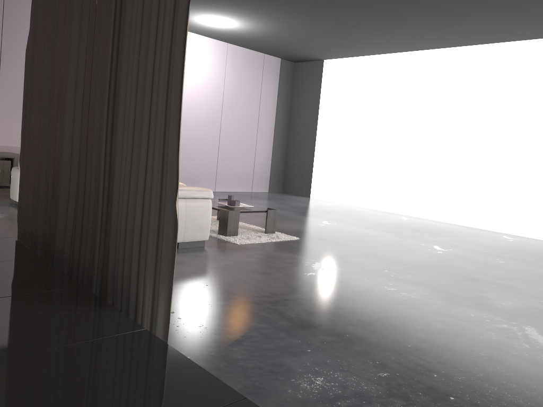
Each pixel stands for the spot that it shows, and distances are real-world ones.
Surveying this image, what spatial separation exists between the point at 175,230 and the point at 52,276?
0.70 m

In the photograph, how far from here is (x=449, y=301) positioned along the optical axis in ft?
10.8

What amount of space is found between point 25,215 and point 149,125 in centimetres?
164

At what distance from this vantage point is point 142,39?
6.33 ft

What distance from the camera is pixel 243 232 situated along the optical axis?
16.8 feet

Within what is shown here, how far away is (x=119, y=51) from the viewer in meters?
2.12

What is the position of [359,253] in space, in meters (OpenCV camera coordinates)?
(0.87, 0.73, 4.68)

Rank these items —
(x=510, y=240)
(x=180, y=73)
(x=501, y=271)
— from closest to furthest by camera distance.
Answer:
(x=180, y=73), (x=501, y=271), (x=510, y=240)

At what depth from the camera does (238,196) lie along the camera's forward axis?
914 cm

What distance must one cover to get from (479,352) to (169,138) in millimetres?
1905

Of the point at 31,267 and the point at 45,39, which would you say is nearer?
the point at 31,267

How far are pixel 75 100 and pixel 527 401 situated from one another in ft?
8.36

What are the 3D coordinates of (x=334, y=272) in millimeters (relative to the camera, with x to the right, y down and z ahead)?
(509, 748, 3804)

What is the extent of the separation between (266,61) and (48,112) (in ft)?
25.6

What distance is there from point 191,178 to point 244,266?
564cm

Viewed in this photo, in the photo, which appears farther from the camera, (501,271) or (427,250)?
(427,250)

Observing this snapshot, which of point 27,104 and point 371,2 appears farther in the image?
point 371,2

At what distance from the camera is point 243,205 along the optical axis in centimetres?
536

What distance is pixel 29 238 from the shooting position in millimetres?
2938

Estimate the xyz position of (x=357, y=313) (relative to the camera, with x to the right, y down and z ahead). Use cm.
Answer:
(52, 81, 285)

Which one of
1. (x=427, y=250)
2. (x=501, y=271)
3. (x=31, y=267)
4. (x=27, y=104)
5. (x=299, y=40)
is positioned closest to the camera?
(x=31, y=267)

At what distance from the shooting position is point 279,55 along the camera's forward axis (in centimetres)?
1016

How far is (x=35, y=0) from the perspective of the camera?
116 inches
